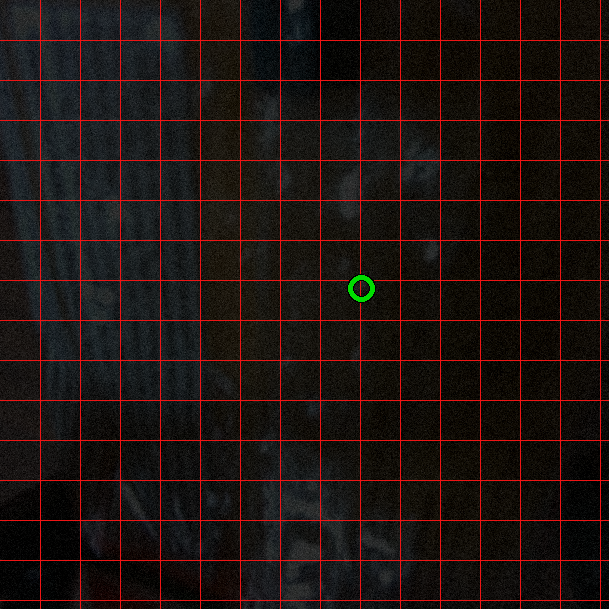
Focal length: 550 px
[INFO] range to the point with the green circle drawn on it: 2.3 in
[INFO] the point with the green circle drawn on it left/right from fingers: 0.2 in to the right
